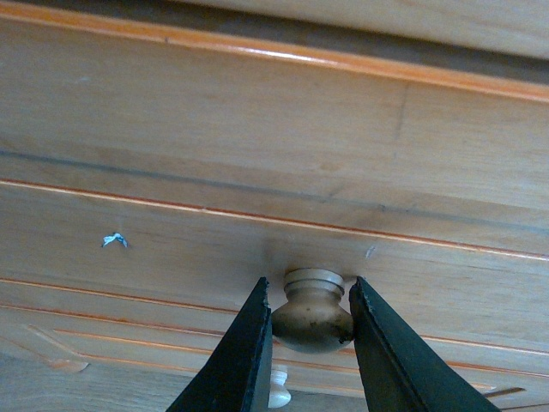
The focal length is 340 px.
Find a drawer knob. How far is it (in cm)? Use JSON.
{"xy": [310, 315], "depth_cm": 8.5}
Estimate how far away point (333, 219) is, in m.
0.073
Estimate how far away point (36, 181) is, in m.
0.071
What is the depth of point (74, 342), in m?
0.214
